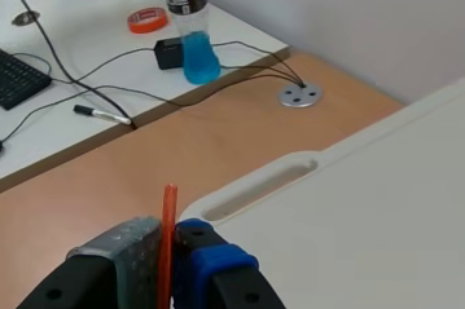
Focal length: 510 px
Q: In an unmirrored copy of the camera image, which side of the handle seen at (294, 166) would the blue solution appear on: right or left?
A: left
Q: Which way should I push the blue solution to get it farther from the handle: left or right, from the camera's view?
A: left
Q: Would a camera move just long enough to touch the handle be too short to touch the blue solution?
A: yes
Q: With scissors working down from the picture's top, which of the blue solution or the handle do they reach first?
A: the blue solution
